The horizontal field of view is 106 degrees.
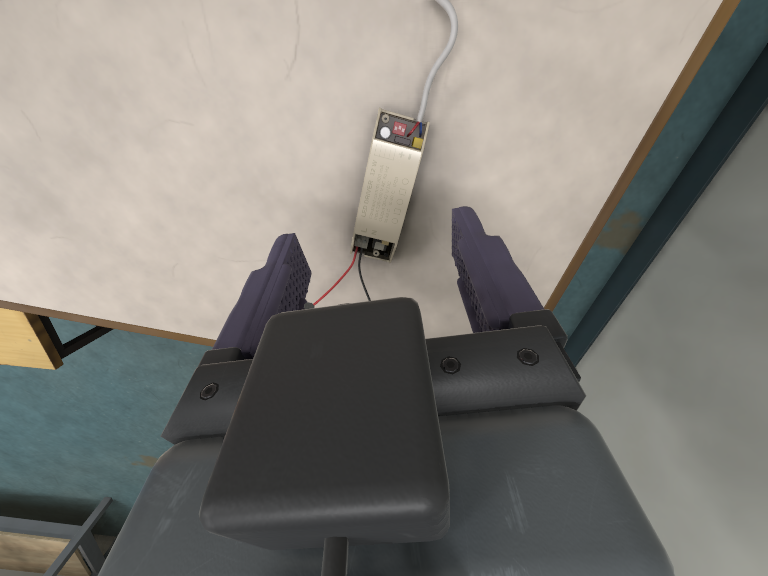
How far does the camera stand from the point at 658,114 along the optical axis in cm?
21.2

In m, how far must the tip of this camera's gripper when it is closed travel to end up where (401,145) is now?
0.091

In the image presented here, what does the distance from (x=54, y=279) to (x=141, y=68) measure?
22.8cm

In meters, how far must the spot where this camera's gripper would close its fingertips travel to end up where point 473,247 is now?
0.057

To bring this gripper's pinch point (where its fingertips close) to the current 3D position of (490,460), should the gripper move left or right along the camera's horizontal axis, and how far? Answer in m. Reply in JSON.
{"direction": "right", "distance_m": 0.023}

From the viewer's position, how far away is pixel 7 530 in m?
1.691

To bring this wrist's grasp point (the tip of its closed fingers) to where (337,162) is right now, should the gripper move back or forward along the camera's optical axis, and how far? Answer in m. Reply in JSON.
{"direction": "forward", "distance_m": 0.074}

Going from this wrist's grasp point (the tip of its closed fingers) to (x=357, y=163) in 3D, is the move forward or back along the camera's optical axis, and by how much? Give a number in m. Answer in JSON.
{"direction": "forward", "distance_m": 0.074}

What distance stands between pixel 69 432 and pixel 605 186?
2.529 metres

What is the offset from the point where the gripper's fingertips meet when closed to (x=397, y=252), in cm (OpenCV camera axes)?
(1.7, -0.8, 10.9)

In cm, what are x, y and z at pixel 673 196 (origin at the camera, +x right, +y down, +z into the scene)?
(93.8, -29.6, 93.4)

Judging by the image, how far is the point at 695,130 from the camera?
873 mm

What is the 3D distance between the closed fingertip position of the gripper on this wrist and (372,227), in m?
0.078

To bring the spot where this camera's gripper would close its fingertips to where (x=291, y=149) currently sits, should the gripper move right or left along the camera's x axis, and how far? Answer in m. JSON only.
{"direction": "left", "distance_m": 0.069}

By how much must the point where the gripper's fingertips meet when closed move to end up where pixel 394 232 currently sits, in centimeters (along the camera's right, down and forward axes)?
(1.3, -2.0, 7.6)

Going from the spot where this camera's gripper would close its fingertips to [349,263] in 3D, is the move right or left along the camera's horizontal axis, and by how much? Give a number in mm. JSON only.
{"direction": "left", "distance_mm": 28}

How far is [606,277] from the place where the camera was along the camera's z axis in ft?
3.630

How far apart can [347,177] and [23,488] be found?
3.180 m

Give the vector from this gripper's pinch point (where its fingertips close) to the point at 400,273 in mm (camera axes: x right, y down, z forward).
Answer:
(20, 11, 119)

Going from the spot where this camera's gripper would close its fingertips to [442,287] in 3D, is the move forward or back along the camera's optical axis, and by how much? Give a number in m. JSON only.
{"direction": "forward", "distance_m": 0.126}
